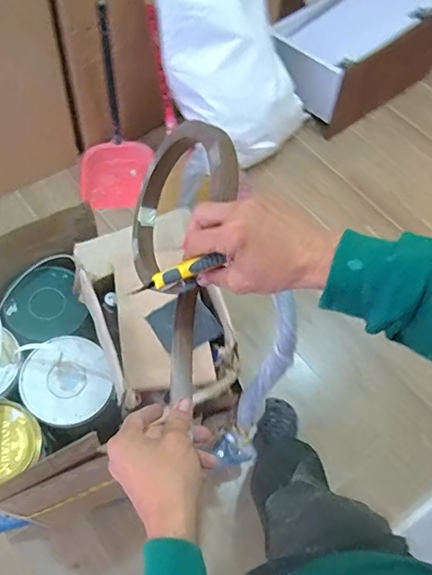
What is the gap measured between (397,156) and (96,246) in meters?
1.496

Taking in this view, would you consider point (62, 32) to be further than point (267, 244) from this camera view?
Yes

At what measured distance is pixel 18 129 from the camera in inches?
65.42

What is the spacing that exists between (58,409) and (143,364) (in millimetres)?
193

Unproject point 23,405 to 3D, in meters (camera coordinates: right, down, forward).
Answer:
(-0.345, 0.212, 0.816)

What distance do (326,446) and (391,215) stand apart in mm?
909

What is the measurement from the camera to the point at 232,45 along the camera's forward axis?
1544mm

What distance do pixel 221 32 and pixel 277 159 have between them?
0.527 metres

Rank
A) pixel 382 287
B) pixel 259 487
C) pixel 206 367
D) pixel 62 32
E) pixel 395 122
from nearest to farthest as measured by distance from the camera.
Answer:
pixel 382 287 → pixel 206 367 → pixel 259 487 → pixel 62 32 → pixel 395 122

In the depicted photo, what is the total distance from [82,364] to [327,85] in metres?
1.535

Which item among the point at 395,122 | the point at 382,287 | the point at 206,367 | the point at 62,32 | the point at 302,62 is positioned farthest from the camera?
the point at 395,122

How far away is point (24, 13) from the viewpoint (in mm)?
1451

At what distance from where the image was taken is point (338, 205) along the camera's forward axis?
1.867m

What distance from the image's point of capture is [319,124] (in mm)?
2035

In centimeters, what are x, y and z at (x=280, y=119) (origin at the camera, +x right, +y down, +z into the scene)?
(19.8, -54.0, 176.3)

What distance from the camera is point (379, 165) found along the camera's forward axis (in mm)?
2006

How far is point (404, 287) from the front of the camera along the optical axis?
40.9 cm

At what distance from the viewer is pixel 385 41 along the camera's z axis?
2068 millimetres

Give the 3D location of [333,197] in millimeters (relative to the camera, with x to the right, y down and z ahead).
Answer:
(400, -300, 1866)

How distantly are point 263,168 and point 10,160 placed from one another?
88.8 cm

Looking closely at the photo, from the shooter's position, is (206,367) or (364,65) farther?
(364,65)

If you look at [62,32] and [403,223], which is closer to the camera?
[62,32]

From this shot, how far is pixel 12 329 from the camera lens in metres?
0.903
